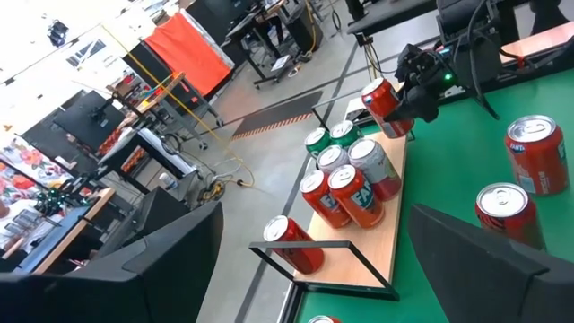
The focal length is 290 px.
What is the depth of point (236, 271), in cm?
208.3
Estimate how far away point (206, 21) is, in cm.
507.4
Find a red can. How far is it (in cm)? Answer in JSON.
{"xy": [534, 137], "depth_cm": 40.0}
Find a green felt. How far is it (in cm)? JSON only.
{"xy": [457, 157], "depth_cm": 60.6}
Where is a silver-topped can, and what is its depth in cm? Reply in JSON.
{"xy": [332, 158], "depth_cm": 57.0}
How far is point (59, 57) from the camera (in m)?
4.443
